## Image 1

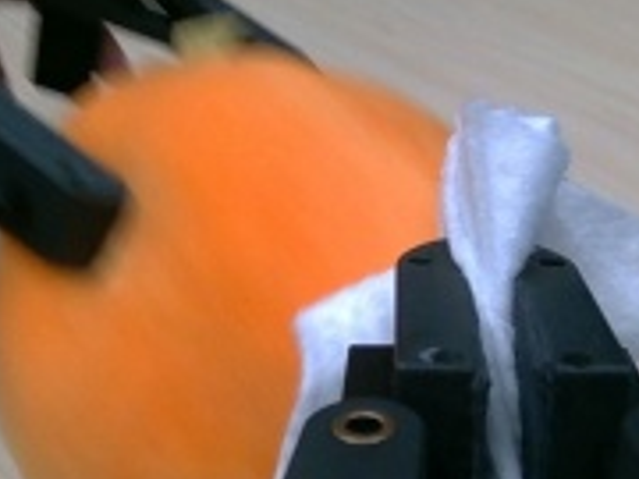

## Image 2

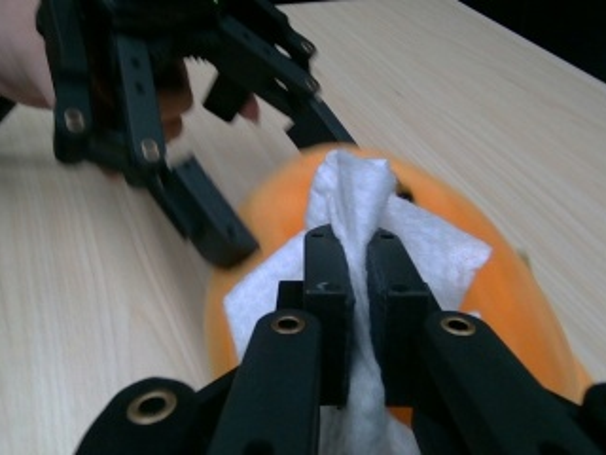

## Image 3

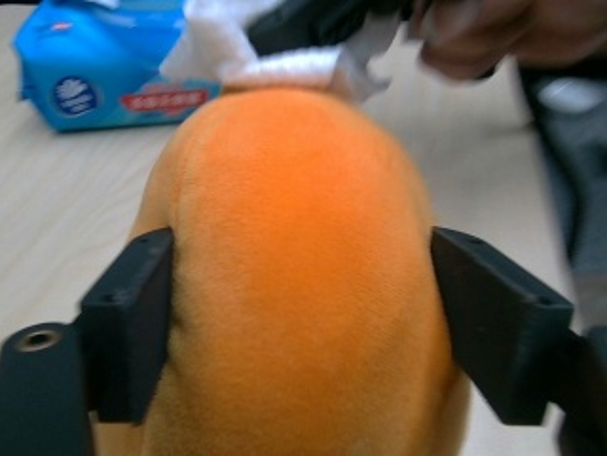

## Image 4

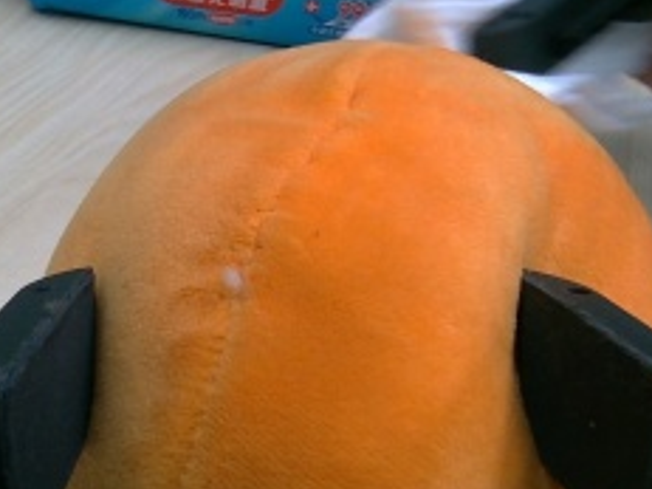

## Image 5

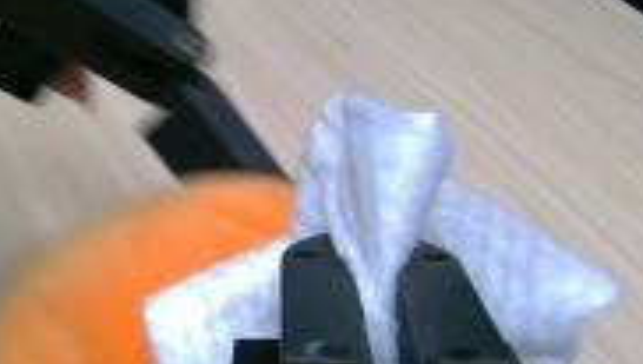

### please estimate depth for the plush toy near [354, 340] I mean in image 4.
73 millimetres.

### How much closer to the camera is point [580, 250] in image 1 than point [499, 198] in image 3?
136 millimetres.

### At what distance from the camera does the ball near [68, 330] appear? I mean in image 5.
106 millimetres.

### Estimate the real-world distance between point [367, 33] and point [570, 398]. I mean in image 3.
121 millimetres.

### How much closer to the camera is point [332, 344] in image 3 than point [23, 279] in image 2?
140 millimetres.

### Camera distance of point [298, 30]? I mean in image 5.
438 millimetres.

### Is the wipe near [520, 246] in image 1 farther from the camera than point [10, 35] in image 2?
No.

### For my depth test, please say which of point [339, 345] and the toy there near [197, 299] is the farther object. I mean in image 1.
The toy there near [197, 299].

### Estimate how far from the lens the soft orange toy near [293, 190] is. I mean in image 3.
86 millimetres.

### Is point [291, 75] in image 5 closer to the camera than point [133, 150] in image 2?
No.

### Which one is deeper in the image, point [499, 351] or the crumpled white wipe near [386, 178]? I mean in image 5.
The crumpled white wipe near [386, 178].

